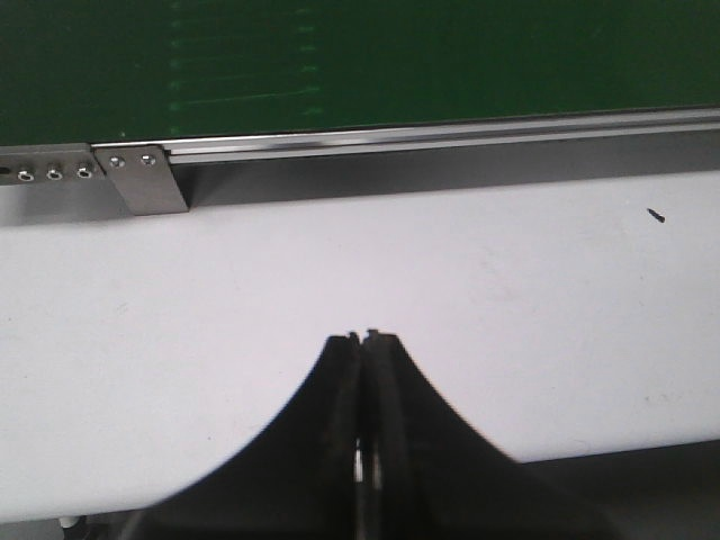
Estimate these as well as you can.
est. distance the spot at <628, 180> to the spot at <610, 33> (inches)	3.8
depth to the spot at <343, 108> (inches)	11.8
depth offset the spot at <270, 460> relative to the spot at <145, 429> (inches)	-8.6
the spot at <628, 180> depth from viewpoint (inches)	14.7
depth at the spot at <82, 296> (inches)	12.5
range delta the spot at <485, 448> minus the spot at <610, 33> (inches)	-10.2
